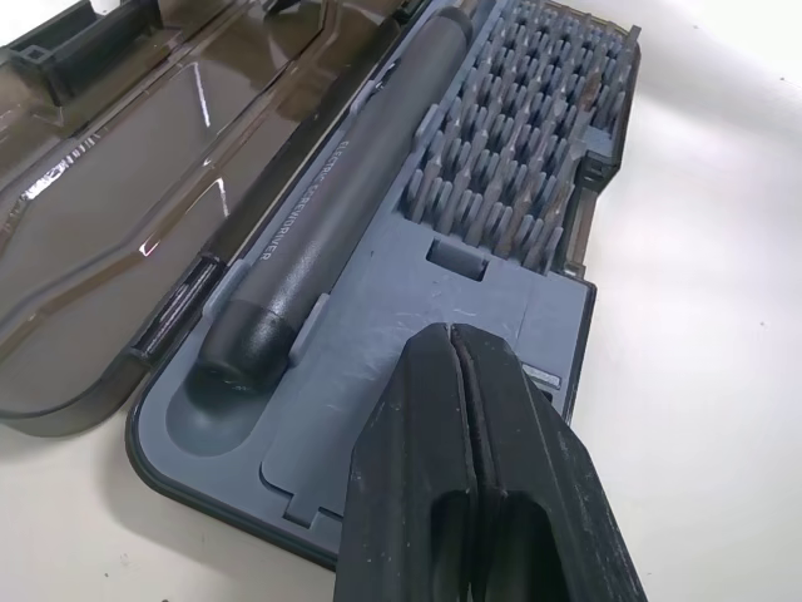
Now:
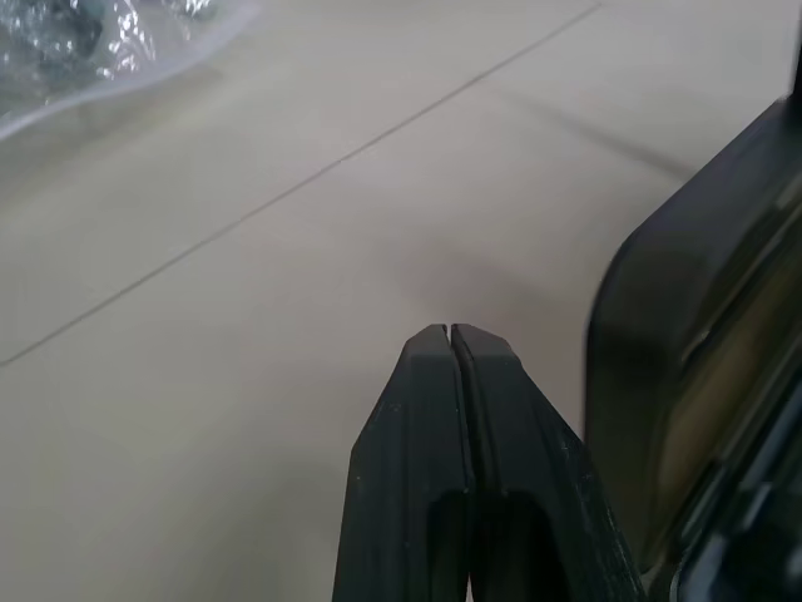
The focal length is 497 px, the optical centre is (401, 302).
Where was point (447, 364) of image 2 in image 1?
on the gripper
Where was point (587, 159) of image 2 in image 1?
out of view
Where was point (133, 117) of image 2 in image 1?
out of view
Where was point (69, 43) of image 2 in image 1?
out of view
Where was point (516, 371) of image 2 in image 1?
on the gripper
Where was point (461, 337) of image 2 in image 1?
on the gripper
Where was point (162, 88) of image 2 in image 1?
out of view
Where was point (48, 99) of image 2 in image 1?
out of view
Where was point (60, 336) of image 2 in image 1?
out of view
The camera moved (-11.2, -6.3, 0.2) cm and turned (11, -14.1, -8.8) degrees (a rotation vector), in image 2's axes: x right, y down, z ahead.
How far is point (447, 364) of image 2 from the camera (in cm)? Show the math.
In image 1: it moves with the camera, so can't triangulate
Depth ≈ 7.5 cm
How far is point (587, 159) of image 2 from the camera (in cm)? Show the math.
In image 1: out of view, so can't triangulate
Depth ≈ 23.4 cm
